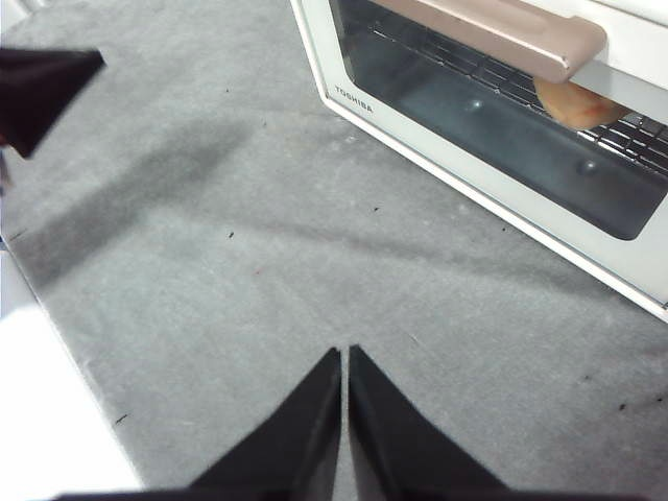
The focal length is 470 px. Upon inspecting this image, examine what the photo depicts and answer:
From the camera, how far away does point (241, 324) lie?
359 mm

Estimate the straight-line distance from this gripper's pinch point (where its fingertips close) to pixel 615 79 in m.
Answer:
0.161

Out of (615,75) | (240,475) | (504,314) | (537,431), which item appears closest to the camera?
(240,475)

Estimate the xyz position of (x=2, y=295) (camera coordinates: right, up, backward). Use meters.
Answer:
(-0.299, -0.041, -0.416)

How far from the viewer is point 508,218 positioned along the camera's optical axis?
32.9 cm

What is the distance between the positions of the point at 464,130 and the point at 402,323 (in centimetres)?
16.5

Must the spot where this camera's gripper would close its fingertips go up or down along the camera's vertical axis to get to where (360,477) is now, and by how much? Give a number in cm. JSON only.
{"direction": "down", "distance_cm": 2.1}

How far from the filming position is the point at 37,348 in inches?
15.07

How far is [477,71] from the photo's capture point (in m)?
0.403

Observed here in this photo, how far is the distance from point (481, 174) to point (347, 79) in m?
0.136

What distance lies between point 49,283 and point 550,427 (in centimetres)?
40.9

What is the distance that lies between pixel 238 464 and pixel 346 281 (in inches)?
11.33

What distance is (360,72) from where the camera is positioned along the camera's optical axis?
38.2cm

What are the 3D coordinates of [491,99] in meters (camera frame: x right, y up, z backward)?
(0.123, 0.123, -0.390)

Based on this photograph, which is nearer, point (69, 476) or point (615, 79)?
point (615, 79)

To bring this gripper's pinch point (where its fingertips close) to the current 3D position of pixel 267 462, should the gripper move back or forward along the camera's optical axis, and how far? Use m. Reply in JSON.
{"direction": "back", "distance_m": 0.051}

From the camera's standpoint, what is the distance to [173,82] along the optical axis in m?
0.510

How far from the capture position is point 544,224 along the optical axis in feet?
1.009

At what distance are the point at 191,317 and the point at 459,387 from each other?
0.681ft

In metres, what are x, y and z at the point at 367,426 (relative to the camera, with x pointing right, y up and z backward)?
(0.005, -0.033, -0.088)

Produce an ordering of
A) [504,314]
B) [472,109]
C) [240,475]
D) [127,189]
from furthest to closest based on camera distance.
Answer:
1. [127,189]
2. [472,109]
3. [504,314]
4. [240,475]

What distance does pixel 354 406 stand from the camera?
0.104 metres

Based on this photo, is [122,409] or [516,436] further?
[122,409]

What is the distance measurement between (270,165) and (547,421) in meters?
0.298

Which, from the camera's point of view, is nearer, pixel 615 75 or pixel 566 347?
pixel 615 75

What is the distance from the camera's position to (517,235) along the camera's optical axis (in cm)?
35.0

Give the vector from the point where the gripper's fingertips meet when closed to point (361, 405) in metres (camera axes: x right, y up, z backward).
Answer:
(0.003, -0.001, 0.030)
